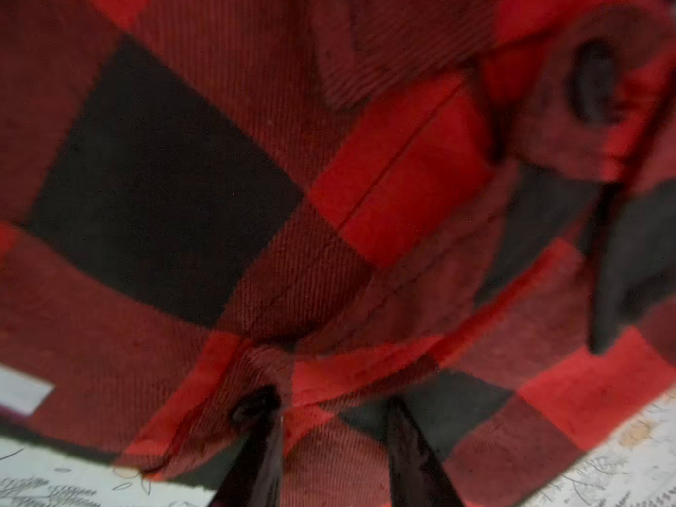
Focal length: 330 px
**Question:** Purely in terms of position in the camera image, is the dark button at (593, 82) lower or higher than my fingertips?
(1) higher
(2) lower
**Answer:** 1

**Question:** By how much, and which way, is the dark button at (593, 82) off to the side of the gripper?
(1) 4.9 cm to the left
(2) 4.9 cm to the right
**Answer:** 2

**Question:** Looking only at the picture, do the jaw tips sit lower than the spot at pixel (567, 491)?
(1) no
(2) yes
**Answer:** 1

